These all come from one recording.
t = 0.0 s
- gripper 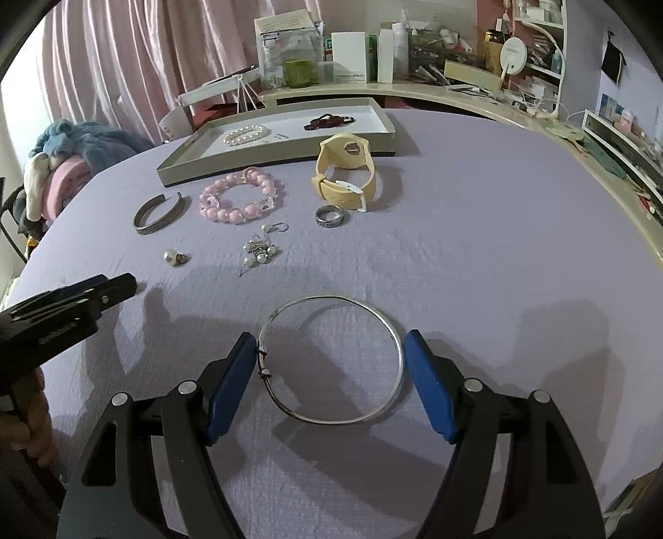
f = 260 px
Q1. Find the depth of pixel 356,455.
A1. 9 centimeters

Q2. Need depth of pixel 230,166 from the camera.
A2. 26 centimeters

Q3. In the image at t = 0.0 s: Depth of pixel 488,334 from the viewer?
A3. 12 centimeters

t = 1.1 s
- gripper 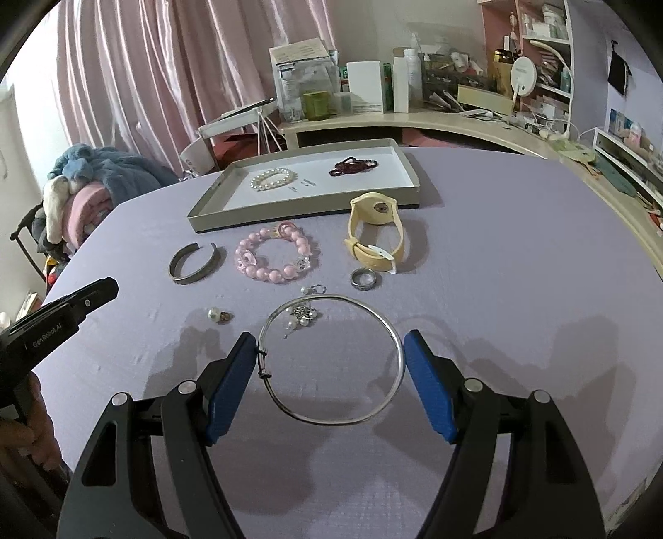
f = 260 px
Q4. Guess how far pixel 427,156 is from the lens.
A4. 39 centimeters

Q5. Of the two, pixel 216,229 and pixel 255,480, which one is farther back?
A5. pixel 216,229

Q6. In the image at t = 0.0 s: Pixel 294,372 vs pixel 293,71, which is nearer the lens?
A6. pixel 294,372

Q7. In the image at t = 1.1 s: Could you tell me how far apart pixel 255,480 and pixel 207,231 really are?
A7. 30 centimeters

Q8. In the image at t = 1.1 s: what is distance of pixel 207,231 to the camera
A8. 32 centimeters

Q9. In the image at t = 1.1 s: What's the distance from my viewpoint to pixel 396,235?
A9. 25 centimeters

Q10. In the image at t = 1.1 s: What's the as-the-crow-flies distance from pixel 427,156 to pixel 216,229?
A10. 36 centimeters

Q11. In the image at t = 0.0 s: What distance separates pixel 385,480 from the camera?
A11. 8 centimeters

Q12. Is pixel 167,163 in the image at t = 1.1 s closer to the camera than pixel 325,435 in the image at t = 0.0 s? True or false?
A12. false

